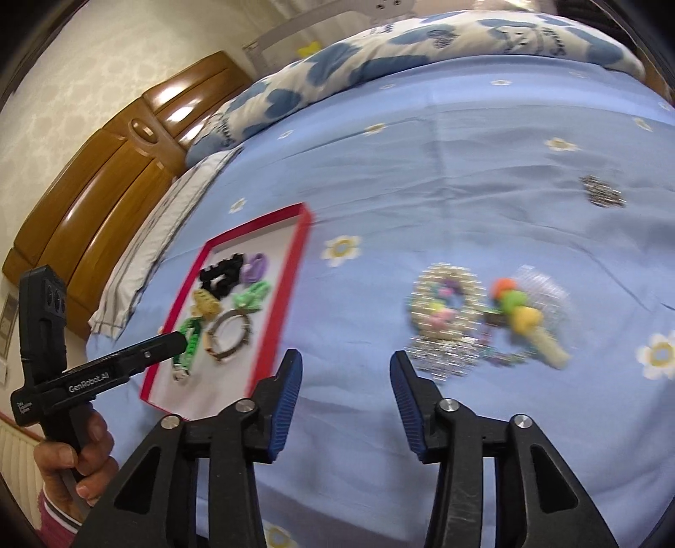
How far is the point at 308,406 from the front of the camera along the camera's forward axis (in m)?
0.187

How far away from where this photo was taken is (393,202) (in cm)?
28.4

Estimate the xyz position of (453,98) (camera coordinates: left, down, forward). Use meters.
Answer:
(-0.218, -0.380, 0.377)

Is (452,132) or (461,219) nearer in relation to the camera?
(461,219)

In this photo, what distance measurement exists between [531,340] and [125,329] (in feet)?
2.410

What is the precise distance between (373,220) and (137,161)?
1156 mm

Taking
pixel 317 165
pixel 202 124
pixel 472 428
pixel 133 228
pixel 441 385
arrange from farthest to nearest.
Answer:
pixel 202 124
pixel 133 228
pixel 317 165
pixel 441 385
pixel 472 428

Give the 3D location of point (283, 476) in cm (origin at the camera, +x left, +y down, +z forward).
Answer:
(4.5, 14.2, 15.4)

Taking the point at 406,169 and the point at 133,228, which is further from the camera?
the point at 133,228

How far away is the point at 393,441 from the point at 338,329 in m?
0.105

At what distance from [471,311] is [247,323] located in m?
0.216

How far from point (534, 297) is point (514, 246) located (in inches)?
2.10

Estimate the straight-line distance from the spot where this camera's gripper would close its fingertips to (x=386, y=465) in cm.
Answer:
8.0

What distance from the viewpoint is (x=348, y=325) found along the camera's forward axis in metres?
0.217

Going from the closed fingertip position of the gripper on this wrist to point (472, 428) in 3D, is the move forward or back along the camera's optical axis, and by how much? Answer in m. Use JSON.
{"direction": "back", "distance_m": 0.066}

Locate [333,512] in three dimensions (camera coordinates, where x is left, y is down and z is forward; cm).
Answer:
(0.6, 14.8, 12.4)

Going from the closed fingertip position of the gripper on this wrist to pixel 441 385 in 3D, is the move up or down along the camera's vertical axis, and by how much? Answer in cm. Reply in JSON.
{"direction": "down", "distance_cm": 2.7}

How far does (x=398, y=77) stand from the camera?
570 mm

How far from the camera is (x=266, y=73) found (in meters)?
1.235

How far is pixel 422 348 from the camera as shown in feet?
0.569

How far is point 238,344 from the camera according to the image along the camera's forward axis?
0.815ft

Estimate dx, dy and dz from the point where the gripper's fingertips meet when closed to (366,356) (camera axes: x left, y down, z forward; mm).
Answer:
(-17, 15, 64)

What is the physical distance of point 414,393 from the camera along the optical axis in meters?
0.084

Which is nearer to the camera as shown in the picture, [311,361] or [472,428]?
[472,428]

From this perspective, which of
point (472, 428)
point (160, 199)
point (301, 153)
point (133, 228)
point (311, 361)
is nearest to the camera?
point (472, 428)

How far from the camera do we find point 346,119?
510 mm

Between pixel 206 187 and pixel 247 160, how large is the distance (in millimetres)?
166
